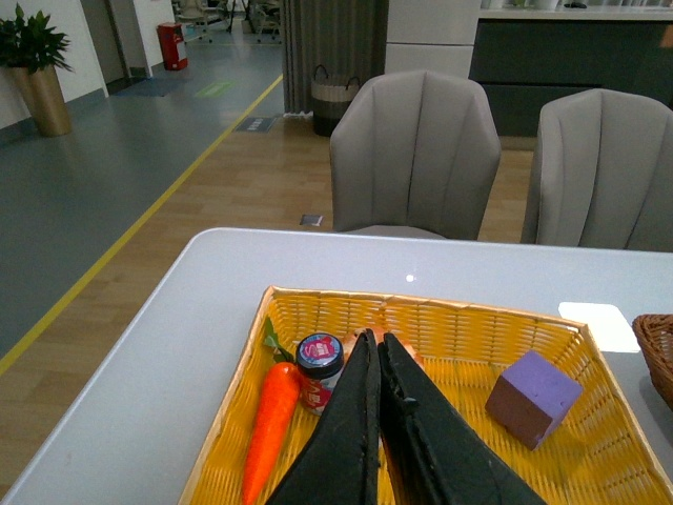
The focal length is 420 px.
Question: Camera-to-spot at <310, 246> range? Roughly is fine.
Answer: 29 inches

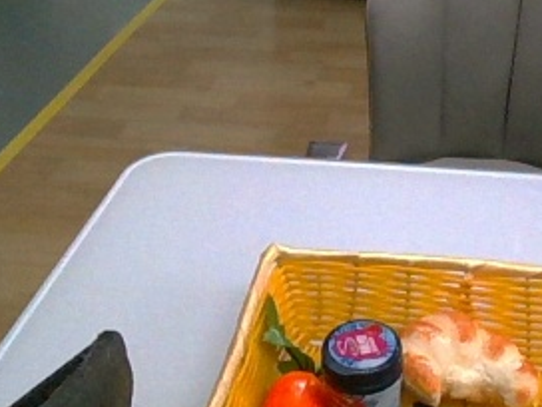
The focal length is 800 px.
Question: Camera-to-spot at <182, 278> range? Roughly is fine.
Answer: 27 inches

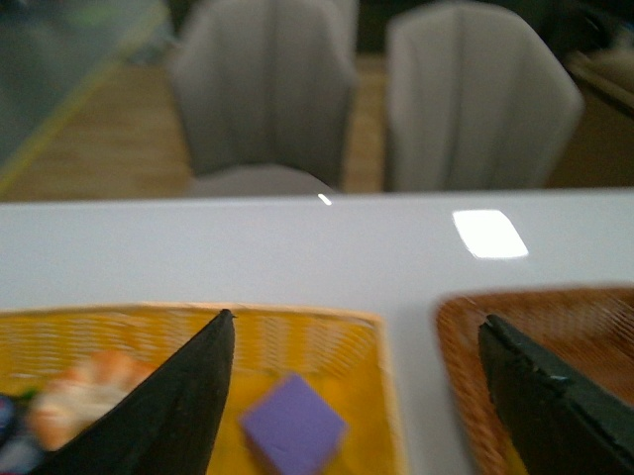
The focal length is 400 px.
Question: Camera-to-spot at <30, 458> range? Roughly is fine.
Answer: 11 inches

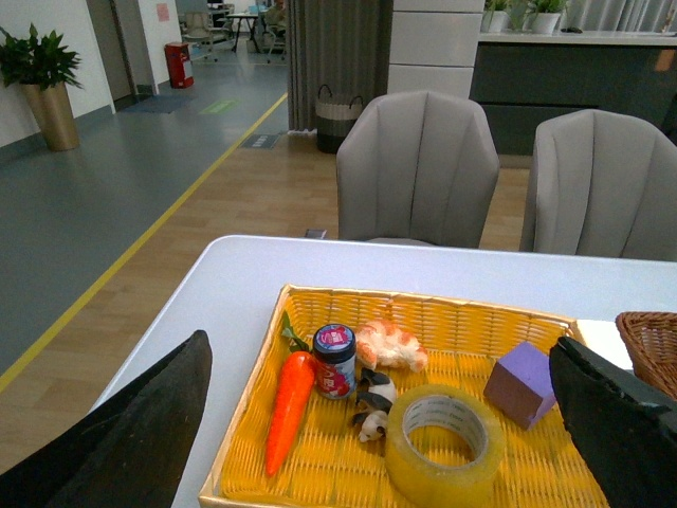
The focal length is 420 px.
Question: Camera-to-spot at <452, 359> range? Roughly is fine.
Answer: 21 inches

